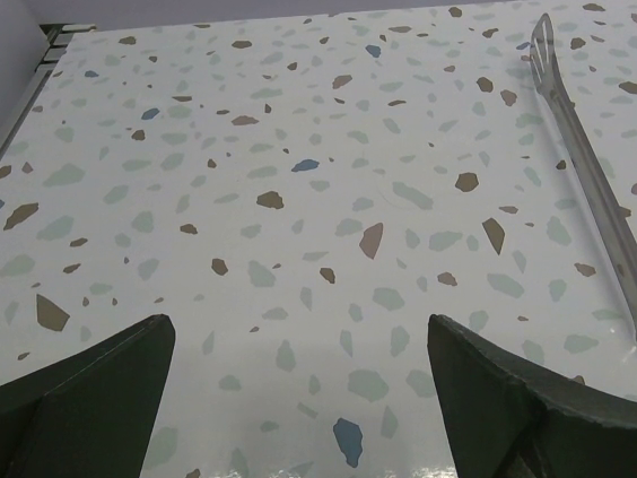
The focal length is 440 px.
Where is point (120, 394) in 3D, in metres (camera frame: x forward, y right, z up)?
(0.108, -0.049, -0.039)

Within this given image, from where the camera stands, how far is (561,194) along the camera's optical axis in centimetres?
28.0

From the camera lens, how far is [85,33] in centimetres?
45.2

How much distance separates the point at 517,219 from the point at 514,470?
8.32 inches

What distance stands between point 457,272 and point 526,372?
0.521ft

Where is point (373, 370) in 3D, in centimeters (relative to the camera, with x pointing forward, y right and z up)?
(21.8, 2.7, -6.6)

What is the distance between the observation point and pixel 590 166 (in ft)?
0.855

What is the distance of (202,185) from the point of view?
0.306m

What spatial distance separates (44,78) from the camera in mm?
435

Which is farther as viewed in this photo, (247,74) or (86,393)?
(247,74)

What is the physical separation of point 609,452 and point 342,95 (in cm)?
33.5

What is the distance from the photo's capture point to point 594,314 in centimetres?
22.8

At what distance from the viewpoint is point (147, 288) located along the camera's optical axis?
0.258 meters

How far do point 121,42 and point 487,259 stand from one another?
15.67 inches

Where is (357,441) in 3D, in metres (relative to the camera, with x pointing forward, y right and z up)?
(0.198, 0.018, -0.093)

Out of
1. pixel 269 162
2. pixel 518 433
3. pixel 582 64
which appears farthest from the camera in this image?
pixel 582 64

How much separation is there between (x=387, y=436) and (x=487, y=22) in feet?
1.265

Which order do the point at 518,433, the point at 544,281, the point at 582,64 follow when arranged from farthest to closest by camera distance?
the point at 582,64 → the point at 544,281 → the point at 518,433

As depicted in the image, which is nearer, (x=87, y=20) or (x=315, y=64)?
(x=315, y=64)

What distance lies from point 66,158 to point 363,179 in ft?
0.738

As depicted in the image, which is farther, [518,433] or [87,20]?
[87,20]

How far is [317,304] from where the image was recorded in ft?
0.798

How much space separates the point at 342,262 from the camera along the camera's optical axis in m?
0.259
